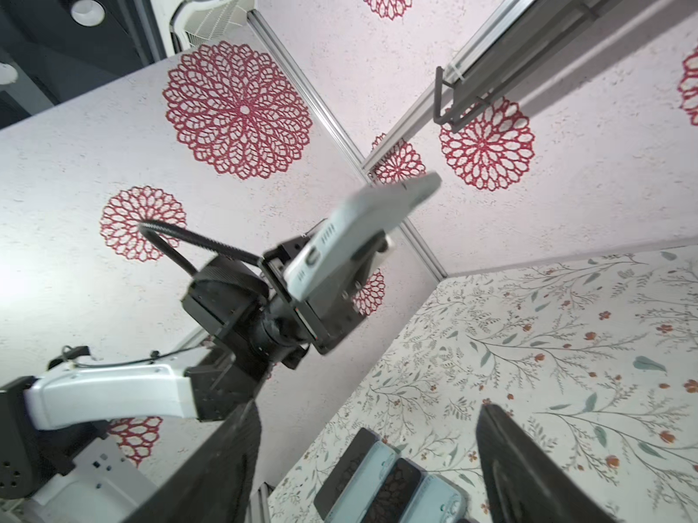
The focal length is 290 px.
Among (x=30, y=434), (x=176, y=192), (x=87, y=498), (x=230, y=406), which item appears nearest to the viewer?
(x=230, y=406)

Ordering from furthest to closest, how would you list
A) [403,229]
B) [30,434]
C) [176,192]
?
[403,229], [176,192], [30,434]

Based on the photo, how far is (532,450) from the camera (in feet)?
0.228

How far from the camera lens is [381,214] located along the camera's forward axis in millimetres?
159

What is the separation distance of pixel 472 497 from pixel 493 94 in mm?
520

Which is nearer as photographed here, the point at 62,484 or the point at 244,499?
the point at 244,499

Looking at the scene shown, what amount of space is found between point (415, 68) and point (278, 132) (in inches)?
17.25

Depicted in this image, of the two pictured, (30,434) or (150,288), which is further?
(150,288)

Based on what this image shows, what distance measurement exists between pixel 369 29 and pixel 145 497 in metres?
0.850

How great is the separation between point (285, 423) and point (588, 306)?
72.1cm

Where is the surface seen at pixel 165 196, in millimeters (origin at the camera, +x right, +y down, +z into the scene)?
(-447, -152, 754)

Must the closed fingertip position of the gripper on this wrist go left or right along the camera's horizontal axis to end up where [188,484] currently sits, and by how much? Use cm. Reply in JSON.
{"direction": "left", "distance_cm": 4.0}

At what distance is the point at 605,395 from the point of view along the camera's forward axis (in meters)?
0.328

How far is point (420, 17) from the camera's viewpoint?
1.738 ft

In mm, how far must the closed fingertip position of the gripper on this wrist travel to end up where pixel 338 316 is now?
170

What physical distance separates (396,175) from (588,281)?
0.541 m

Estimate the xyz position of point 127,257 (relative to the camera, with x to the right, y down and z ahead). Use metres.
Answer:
(-0.506, -0.010, 0.714)

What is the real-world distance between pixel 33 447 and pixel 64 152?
62.2 centimetres

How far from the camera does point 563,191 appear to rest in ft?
1.740

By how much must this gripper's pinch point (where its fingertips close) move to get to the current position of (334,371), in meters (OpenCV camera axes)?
(-0.043, 0.243, 0.745)

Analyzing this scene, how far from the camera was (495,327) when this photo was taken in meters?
0.563

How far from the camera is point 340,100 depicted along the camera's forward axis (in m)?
0.837

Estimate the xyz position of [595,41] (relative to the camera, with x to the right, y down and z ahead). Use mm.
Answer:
(346, -290, 377)

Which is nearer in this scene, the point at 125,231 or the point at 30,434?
the point at 30,434

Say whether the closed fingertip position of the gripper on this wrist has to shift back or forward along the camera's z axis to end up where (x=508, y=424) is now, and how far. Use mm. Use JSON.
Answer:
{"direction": "back", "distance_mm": 17}

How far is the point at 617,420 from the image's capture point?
0.301m

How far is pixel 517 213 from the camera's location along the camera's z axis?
0.633 meters
